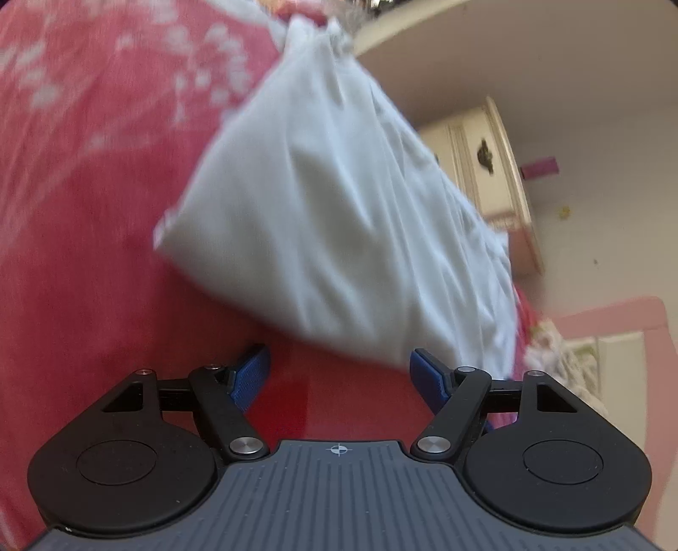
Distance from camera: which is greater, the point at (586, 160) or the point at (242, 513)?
point at (586, 160)
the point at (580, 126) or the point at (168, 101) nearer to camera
point at (168, 101)
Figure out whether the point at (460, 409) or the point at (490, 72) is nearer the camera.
point at (460, 409)
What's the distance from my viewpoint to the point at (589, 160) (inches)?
40.9
